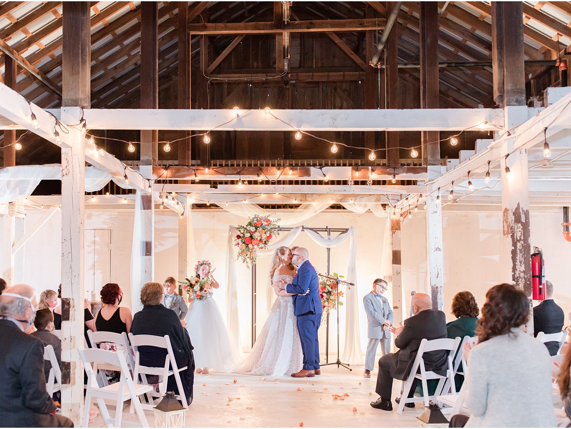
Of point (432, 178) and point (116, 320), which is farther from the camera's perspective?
point (432, 178)

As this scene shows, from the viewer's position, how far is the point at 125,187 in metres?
8.15

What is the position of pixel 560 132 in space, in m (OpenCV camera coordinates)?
(2.70, -0.80, 5.22)

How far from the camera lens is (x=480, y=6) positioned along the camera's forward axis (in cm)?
971

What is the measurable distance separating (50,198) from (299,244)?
5.73 metres

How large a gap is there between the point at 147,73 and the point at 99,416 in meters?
5.03

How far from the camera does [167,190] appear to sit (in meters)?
9.51

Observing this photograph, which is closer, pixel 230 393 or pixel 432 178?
pixel 230 393

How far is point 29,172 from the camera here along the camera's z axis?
825 centimetres

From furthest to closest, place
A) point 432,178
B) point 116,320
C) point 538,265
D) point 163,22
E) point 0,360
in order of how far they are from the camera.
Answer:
point 163,22, point 432,178, point 116,320, point 538,265, point 0,360

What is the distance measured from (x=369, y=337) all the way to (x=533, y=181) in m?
3.77

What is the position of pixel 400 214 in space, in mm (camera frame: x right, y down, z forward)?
(2392, -9, 11084)

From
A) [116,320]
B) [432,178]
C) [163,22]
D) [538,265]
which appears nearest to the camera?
[538,265]

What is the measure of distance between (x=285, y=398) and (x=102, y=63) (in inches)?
354

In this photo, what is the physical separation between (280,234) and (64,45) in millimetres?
7581

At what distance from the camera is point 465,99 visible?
14.0m

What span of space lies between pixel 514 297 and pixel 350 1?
12311 millimetres

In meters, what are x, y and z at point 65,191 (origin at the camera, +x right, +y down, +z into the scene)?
(-2.19, -0.23, 5.39)

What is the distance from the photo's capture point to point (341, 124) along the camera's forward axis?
19.6 feet

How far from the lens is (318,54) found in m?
14.5

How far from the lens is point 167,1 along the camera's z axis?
10.0 metres

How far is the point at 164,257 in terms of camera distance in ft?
44.3

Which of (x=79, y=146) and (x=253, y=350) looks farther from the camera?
(x=253, y=350)
